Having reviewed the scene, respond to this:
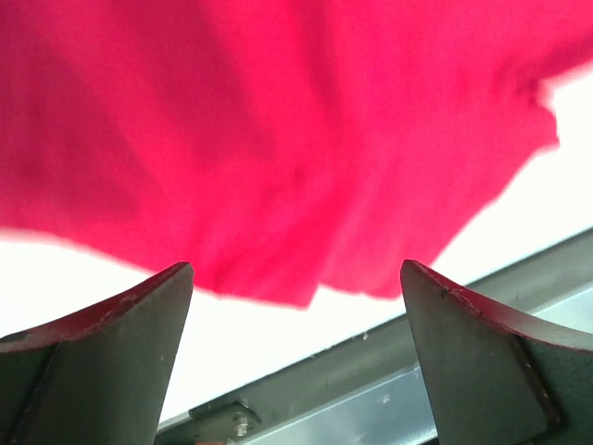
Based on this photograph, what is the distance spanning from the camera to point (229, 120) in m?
0.148

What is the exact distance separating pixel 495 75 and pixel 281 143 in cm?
10.7

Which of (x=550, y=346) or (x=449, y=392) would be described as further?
(x=449, y=392)

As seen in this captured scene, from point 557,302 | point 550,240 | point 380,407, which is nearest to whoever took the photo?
point 550,240

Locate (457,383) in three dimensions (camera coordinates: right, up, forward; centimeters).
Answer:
(4.3, -4.3, 9.8)

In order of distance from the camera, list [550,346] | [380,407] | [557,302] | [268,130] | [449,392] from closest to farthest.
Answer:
1. [550,346]
2. [449,392]
3. [268,130]
4. [557,302]
5. [380,407]

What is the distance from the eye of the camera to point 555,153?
0.234 meters

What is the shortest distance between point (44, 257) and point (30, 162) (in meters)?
0.052

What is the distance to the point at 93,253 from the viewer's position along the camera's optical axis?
171mm

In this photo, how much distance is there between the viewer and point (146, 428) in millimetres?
106

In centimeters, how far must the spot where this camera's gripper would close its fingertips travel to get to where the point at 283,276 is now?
7.2

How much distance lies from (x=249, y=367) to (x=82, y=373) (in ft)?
0.785

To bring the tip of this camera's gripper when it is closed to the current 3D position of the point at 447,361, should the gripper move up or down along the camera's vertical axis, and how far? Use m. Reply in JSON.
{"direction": "down", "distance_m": 0.022}

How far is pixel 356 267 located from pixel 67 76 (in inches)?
7.40

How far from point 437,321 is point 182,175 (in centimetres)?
11.7

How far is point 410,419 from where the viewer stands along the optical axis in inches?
22.34

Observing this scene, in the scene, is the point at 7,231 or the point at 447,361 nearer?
the point at 447,361

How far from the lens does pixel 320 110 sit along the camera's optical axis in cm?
15.7

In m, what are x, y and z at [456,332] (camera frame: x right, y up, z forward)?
(0.043, -0.029, 0.099)

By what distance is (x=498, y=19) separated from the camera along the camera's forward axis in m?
0.153

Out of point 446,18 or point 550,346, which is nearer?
point 550,346

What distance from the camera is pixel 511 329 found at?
77 millimetres

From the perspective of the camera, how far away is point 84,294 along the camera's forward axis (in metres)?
0.187

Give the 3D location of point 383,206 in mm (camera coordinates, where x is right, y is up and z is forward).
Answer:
(49, 11, 212)

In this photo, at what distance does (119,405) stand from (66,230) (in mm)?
99

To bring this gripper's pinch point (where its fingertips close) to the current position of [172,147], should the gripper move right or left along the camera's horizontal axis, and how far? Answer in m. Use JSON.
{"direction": "left", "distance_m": 0.050}

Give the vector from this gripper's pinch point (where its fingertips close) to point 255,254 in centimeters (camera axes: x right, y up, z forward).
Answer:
(-2.3, 0.2, 5.2)
